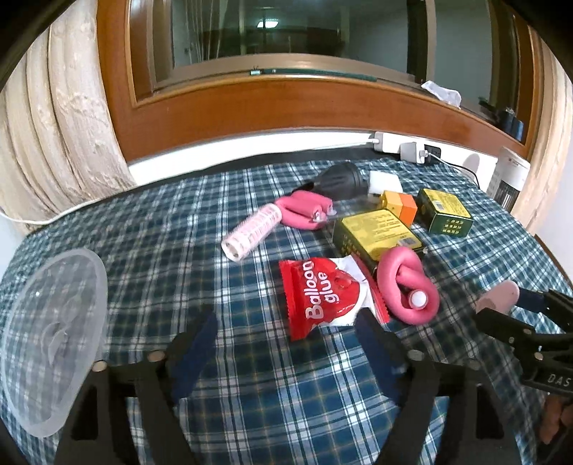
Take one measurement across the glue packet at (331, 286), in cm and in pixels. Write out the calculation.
Real size ≈ 5.3 cm
Edge pixels: (326, 258), (339, 326)
Size in pixels = √((339 - 326)² + (326 - 258)²) = 69 px
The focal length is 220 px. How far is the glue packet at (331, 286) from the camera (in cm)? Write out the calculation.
Distance from the camera = focal length · real size / size in pixels = 220 · 5.3 / 69 = 16.9 cm
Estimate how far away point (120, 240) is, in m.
0.237
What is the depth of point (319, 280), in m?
0.159
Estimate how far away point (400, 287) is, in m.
0.155
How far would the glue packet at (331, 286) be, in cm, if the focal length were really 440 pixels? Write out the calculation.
Distance from the camera = focal length · real size / size in pixels = 440 · 5.3 / 69 = 33.8 cm
